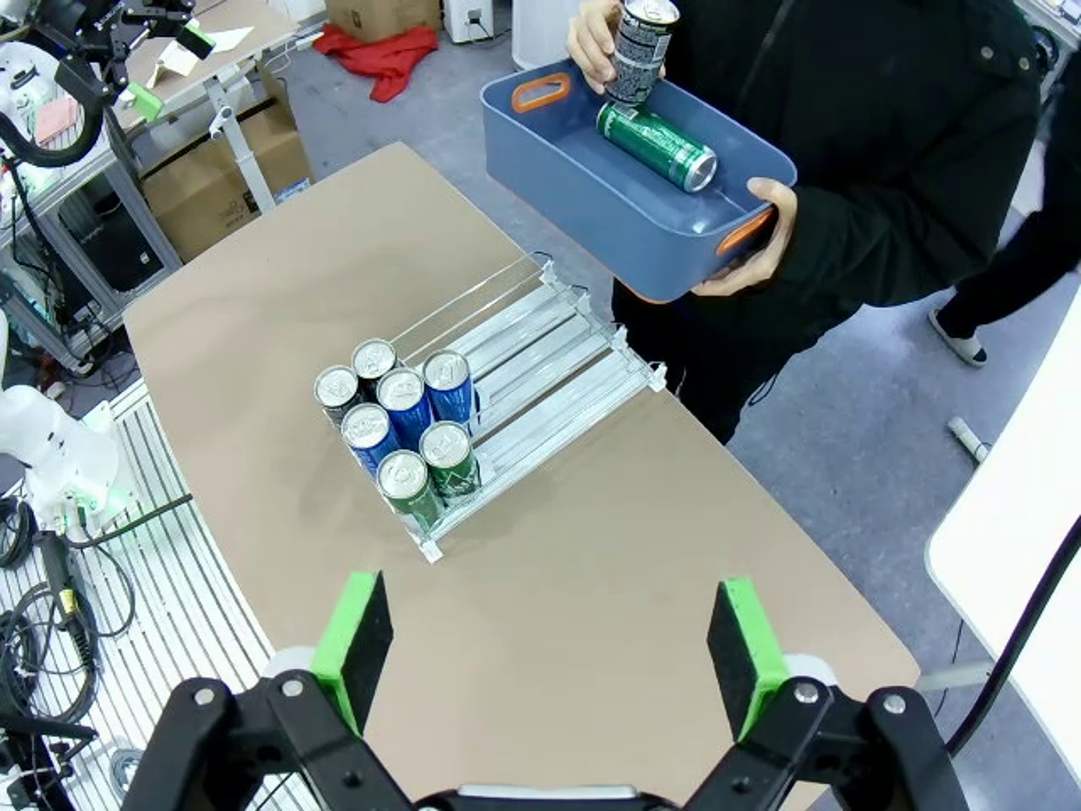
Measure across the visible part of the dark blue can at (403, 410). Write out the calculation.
Real size ~ 4.3 cm
Edge pixels: (390, 417), (426, 399)
Size in pixels = sqrt((426 - 390)**2 + (417 - 399)**2) = 40 px
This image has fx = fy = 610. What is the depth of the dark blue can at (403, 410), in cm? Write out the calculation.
Depth = focal length * real size / size in pixels = 610 * 4.3 / 40 = 65.6 cm
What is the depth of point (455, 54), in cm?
258.6
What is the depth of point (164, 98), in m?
1.292
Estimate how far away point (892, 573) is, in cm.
156.3
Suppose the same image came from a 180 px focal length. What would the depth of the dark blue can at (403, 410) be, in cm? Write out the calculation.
Depth = focal length * real size / size in pixels = 180 * 4.3 / 40 = 19.4 cm
